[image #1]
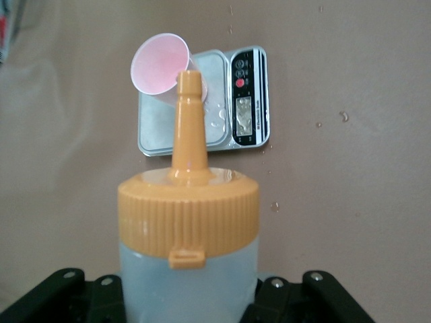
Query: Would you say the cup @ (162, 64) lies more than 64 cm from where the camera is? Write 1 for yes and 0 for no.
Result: 0
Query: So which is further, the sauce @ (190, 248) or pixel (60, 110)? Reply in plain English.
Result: It's pixel (60, 110).
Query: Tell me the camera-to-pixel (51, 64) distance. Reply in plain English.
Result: Depth: 55.6 cm.
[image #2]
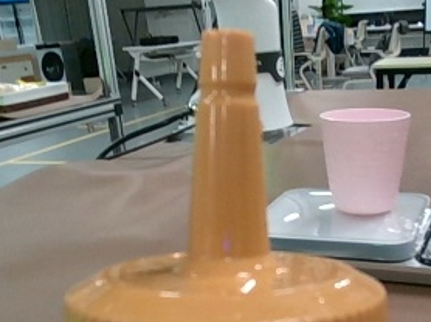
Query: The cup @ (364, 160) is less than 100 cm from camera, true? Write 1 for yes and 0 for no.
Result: 1
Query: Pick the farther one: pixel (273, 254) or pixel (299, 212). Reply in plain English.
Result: I'd go with pixel (299, 212).
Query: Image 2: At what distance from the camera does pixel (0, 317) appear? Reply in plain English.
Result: 46.9 cm from the camera.
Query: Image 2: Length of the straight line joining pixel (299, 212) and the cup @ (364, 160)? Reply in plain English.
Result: About 8.1 cm.
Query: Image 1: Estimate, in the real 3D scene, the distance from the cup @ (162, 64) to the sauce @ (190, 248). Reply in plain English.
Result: Just about 31.5 cm.
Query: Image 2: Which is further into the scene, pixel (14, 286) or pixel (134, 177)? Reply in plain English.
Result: Pixel (134, 177), I'd say.
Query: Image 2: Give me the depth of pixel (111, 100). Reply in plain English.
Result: Maybe 207.5 cm.
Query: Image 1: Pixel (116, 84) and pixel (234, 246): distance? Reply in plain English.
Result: Estimated: 47.8 cm.
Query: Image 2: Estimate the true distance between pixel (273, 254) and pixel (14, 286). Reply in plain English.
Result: Just about 47.5 cm.
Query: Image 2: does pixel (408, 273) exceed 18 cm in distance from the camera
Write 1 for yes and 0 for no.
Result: 1
